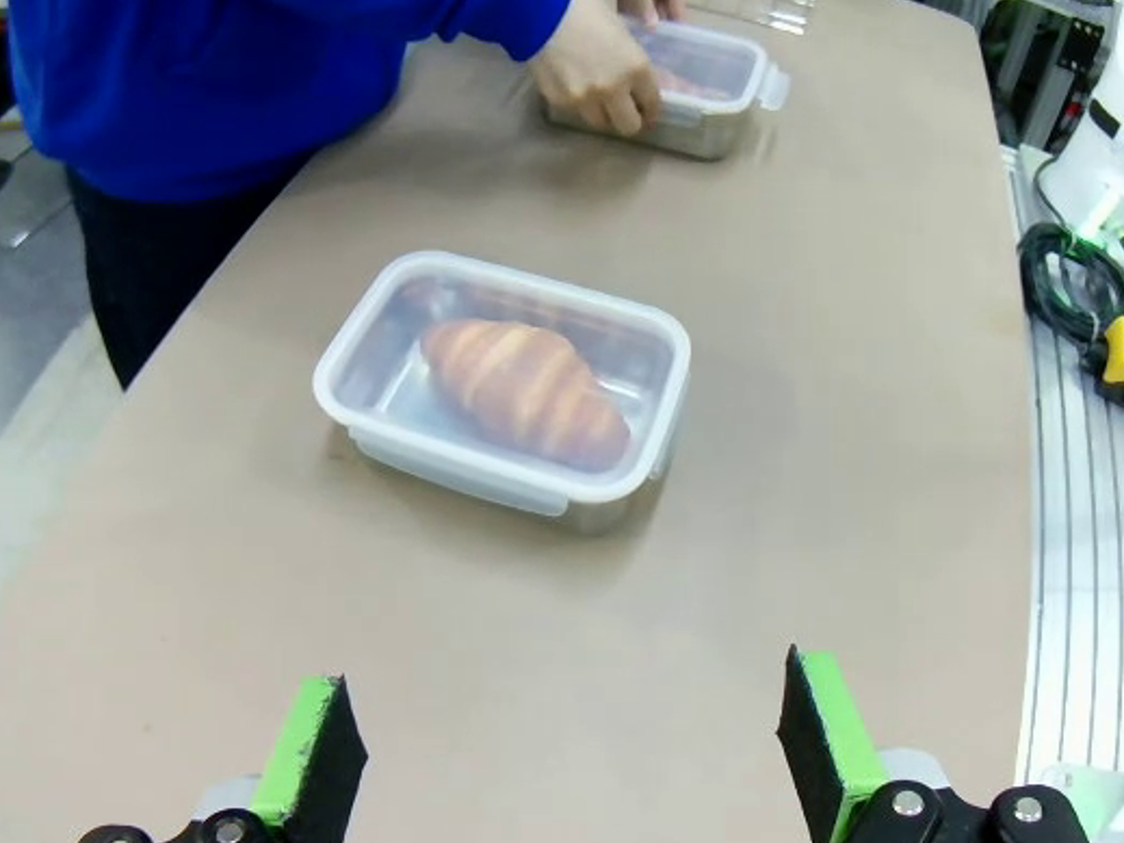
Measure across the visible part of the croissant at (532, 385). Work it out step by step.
True size ≈ 7.2 cm
Edge pixels: (487, 436), (570, 344)
Size in pixels = √((570 − 487)² + (436 − 344)²) = 124 px
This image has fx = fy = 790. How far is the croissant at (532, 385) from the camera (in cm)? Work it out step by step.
Distance from the camera = focal length × true size / size in pixels = 790 × 7.2 / 124 = 45.9 cm
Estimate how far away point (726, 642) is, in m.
0.401
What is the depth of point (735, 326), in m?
0.522
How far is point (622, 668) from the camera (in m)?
0.393
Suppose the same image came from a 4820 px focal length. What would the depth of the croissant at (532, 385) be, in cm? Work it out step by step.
Distance from the camera = focal length × true size / size in pixels = 4820 × 7.2 / 124 = 279.9 cm
